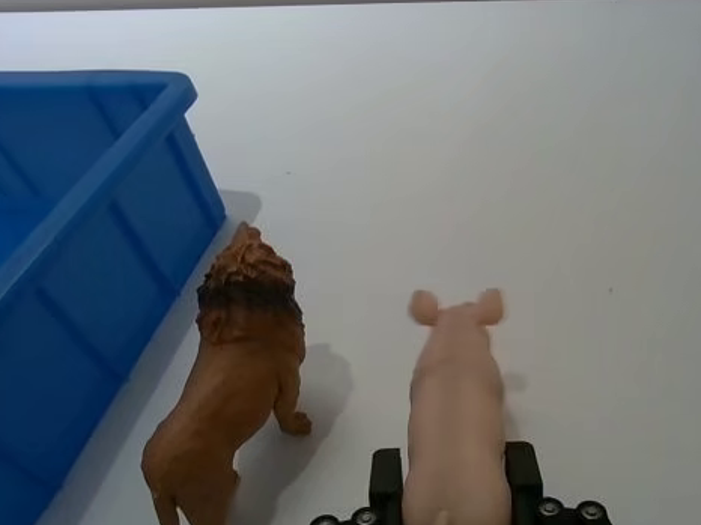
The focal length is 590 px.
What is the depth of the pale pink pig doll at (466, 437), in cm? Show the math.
Physical size: about 2.7 cm
Opposite edges: (407, 439), (505, 436)
Size in the image = sqrt((505 - 407)^2 + (439 - 436)^2) = 98 px
Depth = focal length * physical size / size in the image = 590 * 2.7 / 98 = 16.3 cm
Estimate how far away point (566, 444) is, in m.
0.21
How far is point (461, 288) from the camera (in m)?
0.26
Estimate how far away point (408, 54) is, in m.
0.40
